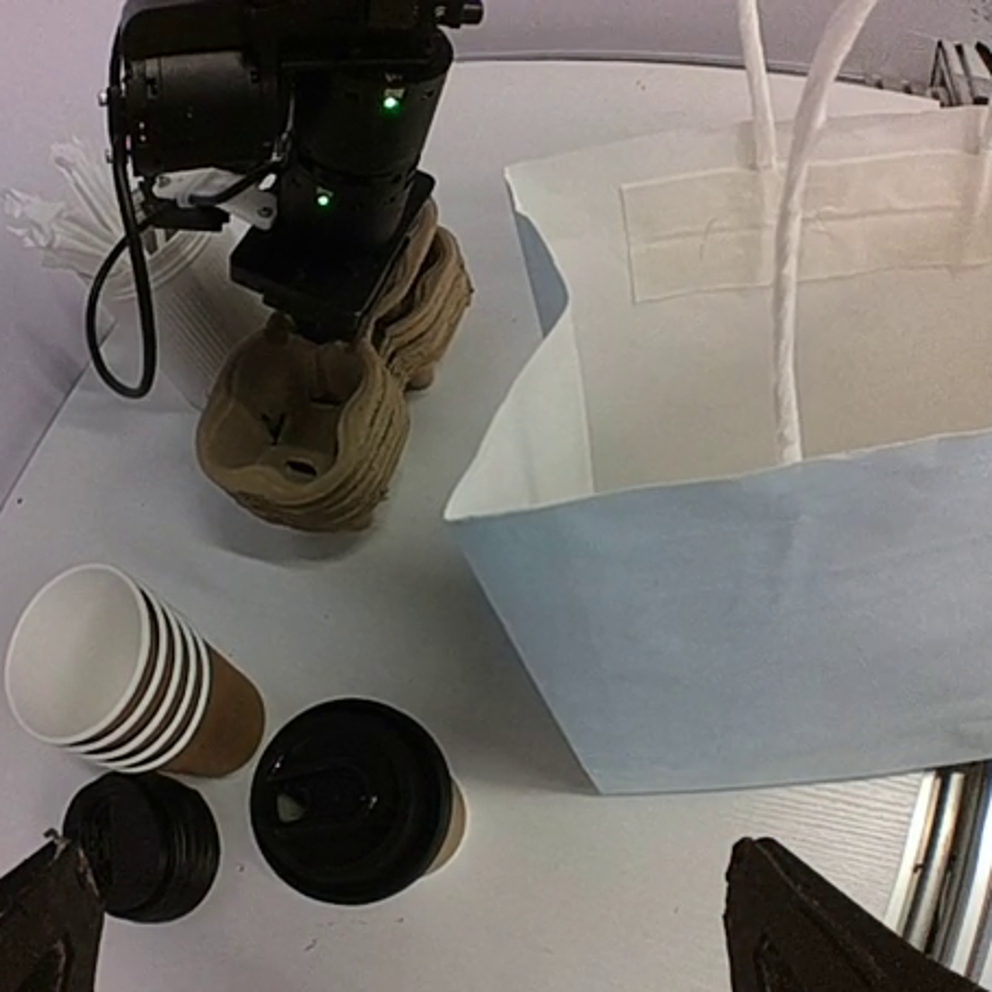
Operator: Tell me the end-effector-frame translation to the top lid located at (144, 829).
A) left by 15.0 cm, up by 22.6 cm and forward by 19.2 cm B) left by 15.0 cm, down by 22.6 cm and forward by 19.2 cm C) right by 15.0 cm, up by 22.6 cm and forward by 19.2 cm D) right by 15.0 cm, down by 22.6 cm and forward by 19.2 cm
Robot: B
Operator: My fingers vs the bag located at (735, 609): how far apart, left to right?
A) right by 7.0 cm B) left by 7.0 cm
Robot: A
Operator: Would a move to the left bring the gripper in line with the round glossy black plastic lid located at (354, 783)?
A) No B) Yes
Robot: B
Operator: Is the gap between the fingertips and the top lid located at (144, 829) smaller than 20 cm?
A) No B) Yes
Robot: A
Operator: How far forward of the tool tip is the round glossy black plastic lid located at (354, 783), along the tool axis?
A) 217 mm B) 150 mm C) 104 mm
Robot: B
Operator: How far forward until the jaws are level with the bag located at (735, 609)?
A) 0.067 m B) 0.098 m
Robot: A
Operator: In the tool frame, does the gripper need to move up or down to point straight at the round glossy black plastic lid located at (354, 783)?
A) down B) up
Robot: A
